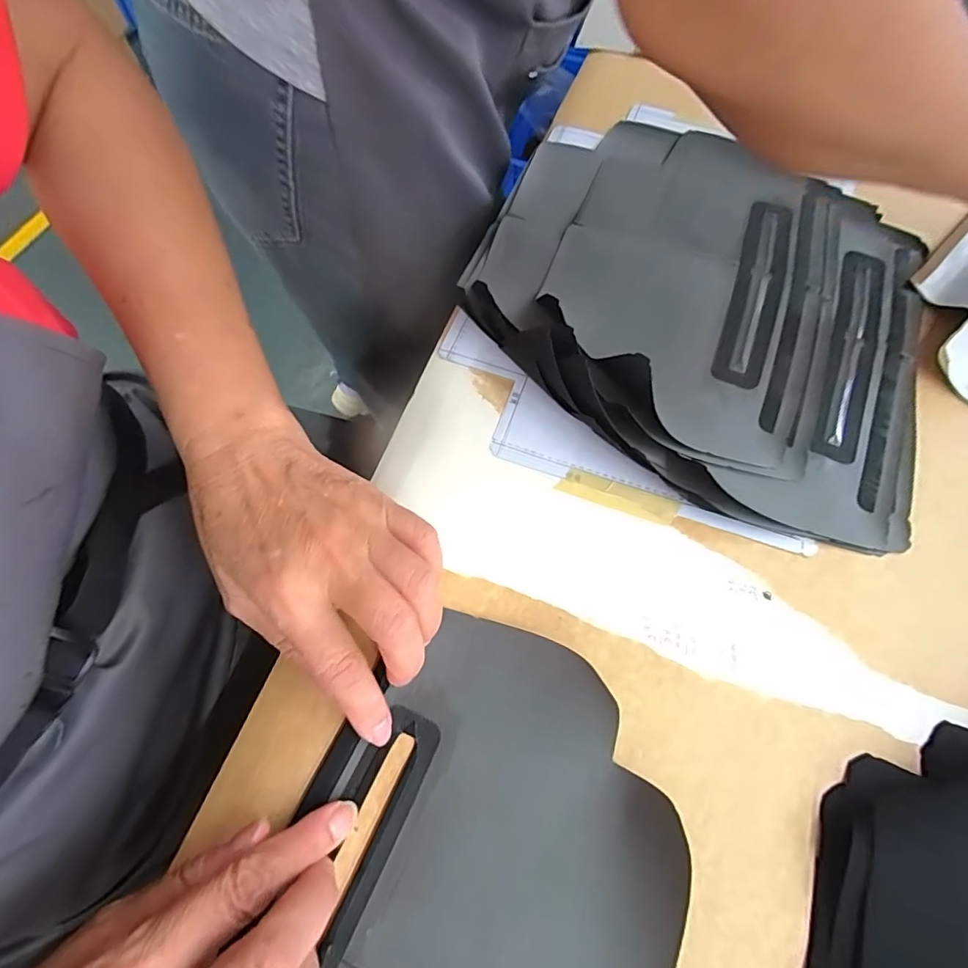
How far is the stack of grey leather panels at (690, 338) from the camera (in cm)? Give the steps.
Edges: (458, 281), (913, 486)
True span ≈ 33.7 cm
Span in pixels = sqrt((913 - 458)^2 + (486 - 281)^2) = 499 px
Focal length ≈ 520 px
Distance = focal length * true span / span in pixels = 520 * 33.7 / 499 = 35.1 cm
